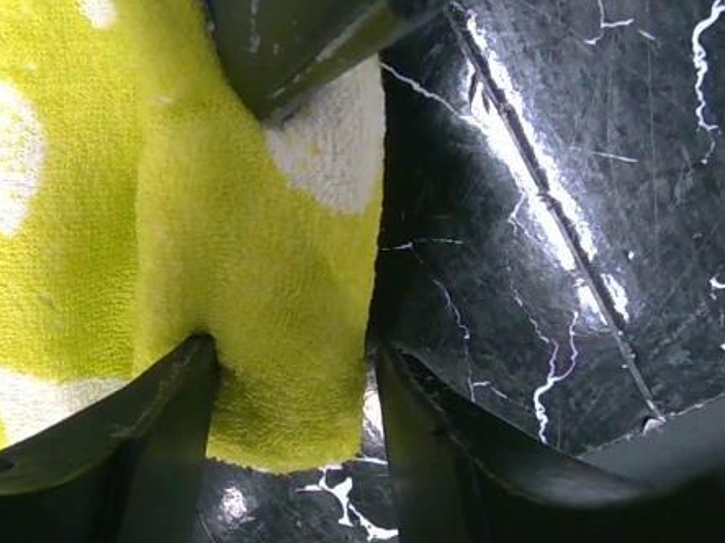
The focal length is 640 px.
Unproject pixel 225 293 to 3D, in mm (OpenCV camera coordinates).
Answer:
(-30, 5, 135)

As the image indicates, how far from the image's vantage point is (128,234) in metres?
0.144

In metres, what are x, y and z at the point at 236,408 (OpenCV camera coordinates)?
(-0.029, 0.032, 0.145)

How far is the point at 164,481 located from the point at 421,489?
0.041 m

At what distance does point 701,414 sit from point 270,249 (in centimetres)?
11.4

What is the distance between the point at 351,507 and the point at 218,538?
1.63 inches

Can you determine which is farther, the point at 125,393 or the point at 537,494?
the point at 125,393

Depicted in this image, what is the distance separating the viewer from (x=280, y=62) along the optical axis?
94 mm

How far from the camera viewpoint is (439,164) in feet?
0.484

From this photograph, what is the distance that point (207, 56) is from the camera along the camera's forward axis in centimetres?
12.2

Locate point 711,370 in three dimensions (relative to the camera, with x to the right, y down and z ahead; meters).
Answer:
(0.083, 0.024, 0.160)

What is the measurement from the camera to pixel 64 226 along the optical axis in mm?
141

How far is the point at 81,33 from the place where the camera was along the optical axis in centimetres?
12.9

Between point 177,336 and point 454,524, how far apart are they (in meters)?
0.082

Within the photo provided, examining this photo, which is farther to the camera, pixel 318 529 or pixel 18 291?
pixel 318 529

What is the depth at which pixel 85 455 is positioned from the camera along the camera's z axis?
77 mm

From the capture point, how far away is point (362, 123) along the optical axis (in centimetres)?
12.5

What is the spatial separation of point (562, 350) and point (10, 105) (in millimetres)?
140

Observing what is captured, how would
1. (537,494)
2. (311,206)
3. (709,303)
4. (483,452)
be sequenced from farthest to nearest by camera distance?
(709,303)
(311,206)
(483,452)
(537,494)

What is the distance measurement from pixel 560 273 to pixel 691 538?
0.387 feet

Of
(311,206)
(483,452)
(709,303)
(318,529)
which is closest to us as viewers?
(483,452)

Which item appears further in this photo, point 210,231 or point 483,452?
point 210,231

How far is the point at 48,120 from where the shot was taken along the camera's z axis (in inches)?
5.26
